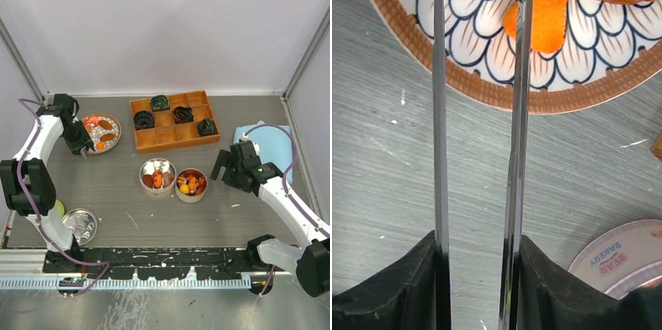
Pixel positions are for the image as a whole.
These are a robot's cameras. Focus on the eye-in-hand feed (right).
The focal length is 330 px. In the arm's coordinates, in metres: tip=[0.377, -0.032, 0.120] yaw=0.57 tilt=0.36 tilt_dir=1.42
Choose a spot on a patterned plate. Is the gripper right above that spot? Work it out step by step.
Patterned plate: pixel (464, 69)
Where the gripper would land: (442, 142)
Gap right in the picture ~ 0.010 m
Gap up in the picture ~ 0.056 m
Picture right, in the arm's axes = (cos(yaw), sin(yaw)) = (cos(0.57), sin(0.57)) = (0.842, 0.540)
Picture up, in the arm's axes = (-sin(yaw), cos(yaw)) = (-0.540, 0.842)
Move = gap right * picture right + gap up * picture up = 0.010 * (0.842, 0.540) + 0.056 * (-0.540, 0.842) = (-0.022, 0.053) m
Goal = tip + move = (0.377, -0.032) + (-0.022, 0.053) = (0.355, 0.021) m
Distance to move = sqrt((-0.022)**2 + 0.053**2) = 0.057 m
Lined up (within 0.02 m)? 0.057 >= 0.02, so no
